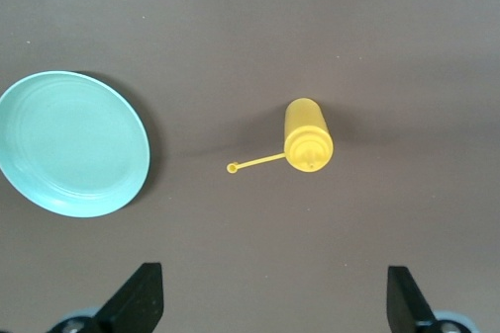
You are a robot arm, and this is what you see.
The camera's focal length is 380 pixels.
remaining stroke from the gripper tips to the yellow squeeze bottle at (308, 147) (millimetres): 202
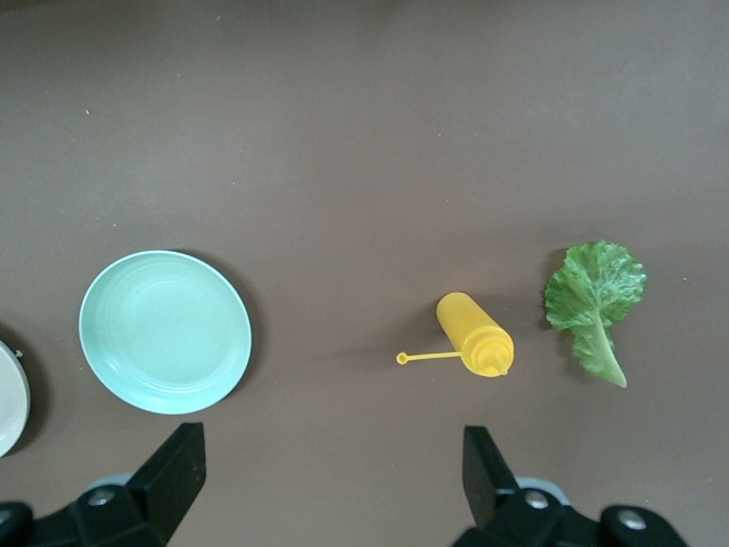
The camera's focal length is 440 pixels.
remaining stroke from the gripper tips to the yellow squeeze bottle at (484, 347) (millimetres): 218
